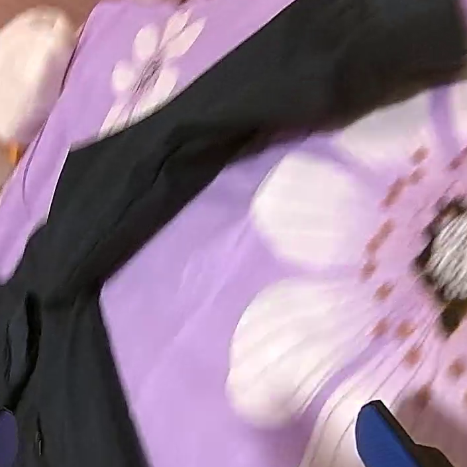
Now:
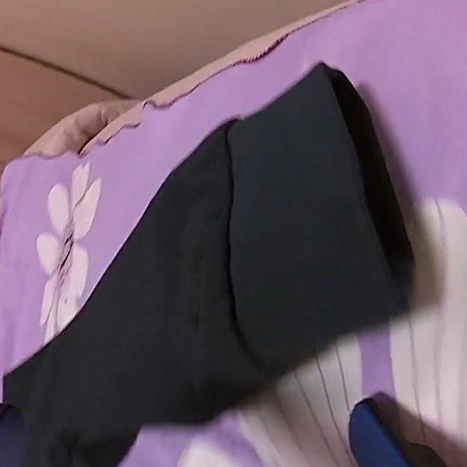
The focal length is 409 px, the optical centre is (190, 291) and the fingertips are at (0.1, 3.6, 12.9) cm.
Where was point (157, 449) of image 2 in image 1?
[238, 178]
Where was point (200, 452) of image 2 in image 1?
[291, 163]
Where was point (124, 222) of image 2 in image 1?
[238, 34]
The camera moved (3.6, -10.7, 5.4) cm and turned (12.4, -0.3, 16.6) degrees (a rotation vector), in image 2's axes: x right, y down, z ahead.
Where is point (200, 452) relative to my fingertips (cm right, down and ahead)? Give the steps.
Match in image 1: (291, 163)
Lens distortion: too large to triangulate
Depth by eye ≈ 17.2 cm
Right of the camera ≈ 0.4 cm
Down from the camera ≈ 7.2 cm
From the fingertips = (right, down, depth) - fingertips = (0.4, 7.2, 17.2) - (0.1, 3.6, 12.9) = (0.3, 3.6, 4.3) cm
Between the fingers? no
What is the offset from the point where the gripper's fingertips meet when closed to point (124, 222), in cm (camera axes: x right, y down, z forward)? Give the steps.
Match in image 1: (238, 34)
Lens distortion: too large to triangulate
Depth by eye ≈ 32.5 cm
Right of the camera ≈ -5.4 cm
Down from the camera ≈ -5.6 cm
From the fingertips = (right, down, depth) - fingertips = (-5.4, -5.6, 32.5) - (0.1, 3.6, 12.9) = (-5.5, -9.2, 19.6) cm
Between the fingers? no
